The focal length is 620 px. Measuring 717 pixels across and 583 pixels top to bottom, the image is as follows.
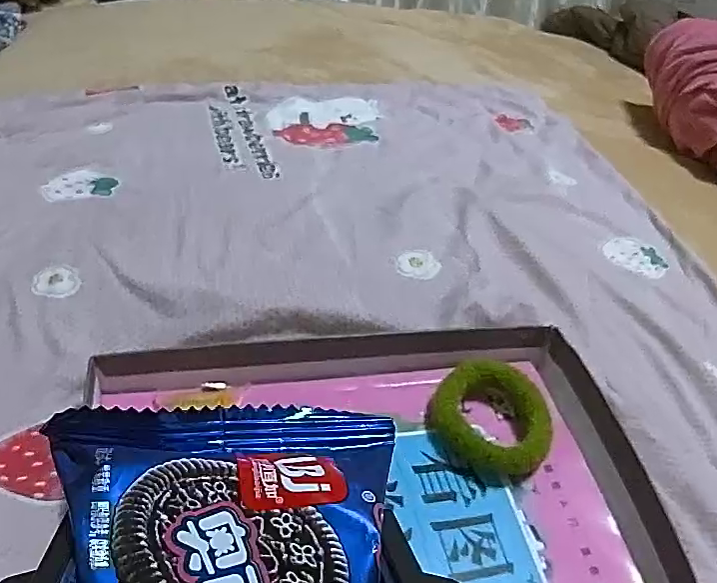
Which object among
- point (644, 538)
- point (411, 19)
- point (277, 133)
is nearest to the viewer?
point (644, 538)

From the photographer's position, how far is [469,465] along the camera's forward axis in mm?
339

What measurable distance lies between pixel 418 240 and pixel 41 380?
311 millimetres

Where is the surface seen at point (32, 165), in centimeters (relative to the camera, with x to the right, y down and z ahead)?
(-31.5, -13.3, 54.1)

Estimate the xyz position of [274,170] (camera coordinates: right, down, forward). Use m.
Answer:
(-0.078, -0.116, 0.581)

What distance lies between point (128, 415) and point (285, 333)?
0.29m

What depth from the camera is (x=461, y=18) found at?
142.6cm

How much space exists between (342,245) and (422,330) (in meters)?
0.13

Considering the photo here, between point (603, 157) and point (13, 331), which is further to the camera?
point (603, 157)

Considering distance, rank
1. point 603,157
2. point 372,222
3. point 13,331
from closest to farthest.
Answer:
1. point 13,331
2. point 372,222
3. point 603,157

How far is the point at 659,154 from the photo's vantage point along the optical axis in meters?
0.85

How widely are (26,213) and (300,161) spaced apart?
0.27 metres

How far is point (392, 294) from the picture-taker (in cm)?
44.7

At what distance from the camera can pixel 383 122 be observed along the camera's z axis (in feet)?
2.37

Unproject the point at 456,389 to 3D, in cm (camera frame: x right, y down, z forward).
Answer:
(6.0, 5.7, 36.6)

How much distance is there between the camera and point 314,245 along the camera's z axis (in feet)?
1.58

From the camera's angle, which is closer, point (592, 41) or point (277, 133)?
point (277, 133)

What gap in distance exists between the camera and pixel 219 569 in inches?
3.61

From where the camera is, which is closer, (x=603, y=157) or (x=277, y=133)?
(x=277, y=133)

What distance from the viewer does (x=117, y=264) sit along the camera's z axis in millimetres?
431

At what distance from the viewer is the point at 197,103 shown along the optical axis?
0.70 metres

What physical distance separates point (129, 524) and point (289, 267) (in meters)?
0.37

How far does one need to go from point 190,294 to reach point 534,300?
0.26m
